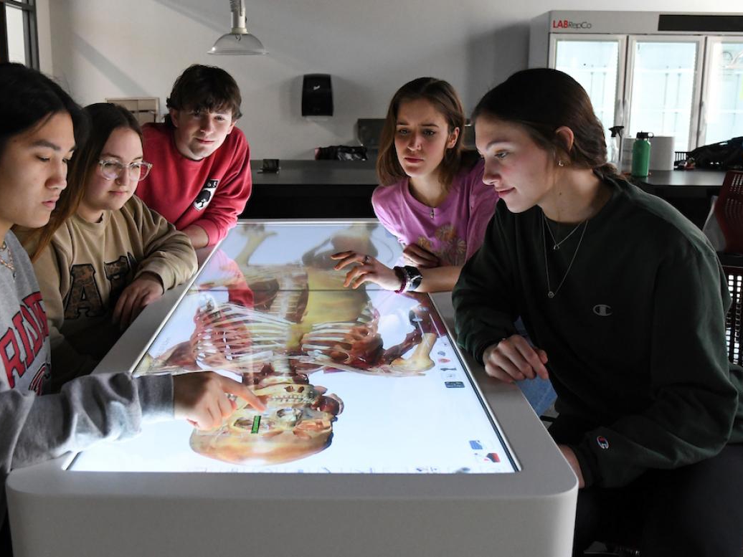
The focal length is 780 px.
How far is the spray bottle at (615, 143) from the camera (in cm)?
439.8
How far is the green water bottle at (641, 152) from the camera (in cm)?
409.0
